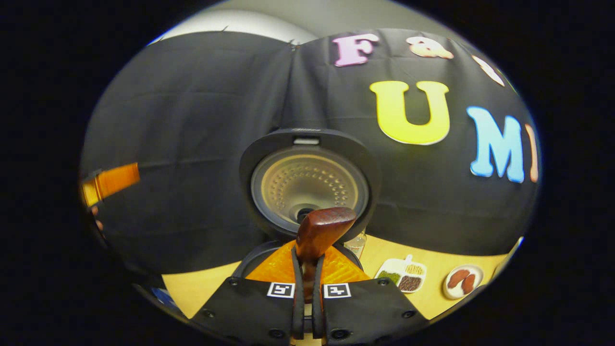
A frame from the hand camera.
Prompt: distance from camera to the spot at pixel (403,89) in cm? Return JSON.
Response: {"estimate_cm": 47.6}

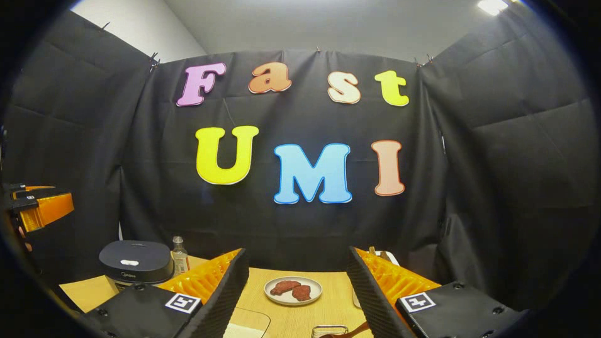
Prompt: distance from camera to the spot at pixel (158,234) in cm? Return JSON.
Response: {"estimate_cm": 91.0}

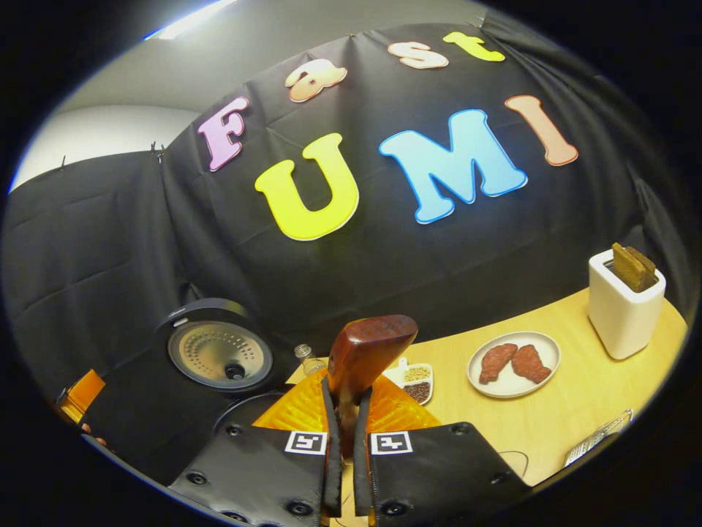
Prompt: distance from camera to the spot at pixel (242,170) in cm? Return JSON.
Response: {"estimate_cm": 78.6}

